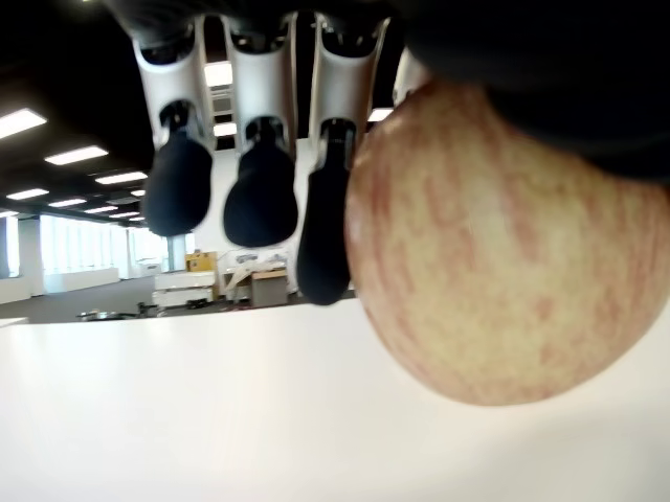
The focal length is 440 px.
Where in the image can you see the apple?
[492,251]

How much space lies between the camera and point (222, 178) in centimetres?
555.1
